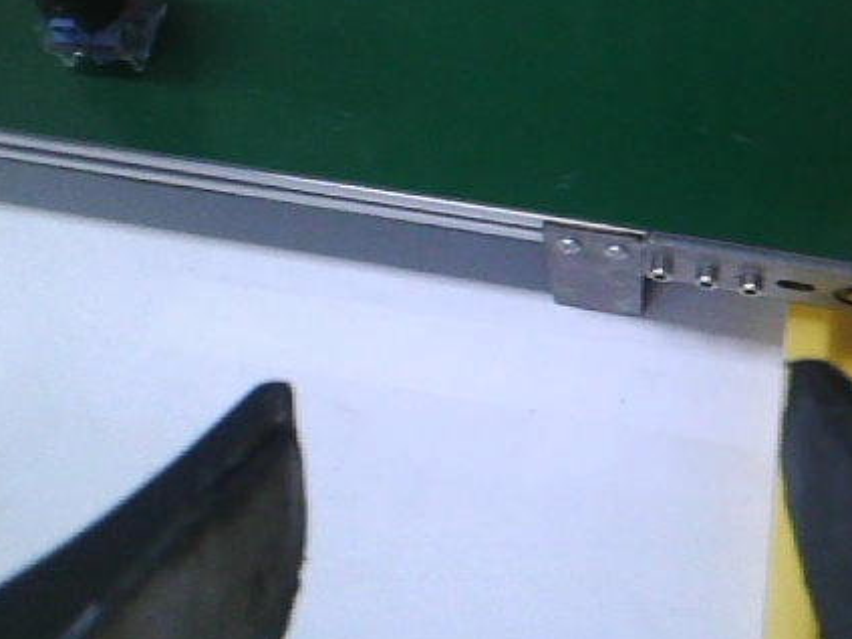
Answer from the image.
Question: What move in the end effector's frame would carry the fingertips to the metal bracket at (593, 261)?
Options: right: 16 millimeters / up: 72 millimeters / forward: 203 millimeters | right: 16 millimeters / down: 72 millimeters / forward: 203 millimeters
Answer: right: 16 millimeters / down: 72 millimeters / forward: 203 millimeters

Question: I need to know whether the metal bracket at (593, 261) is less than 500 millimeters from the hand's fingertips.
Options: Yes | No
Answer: Yes

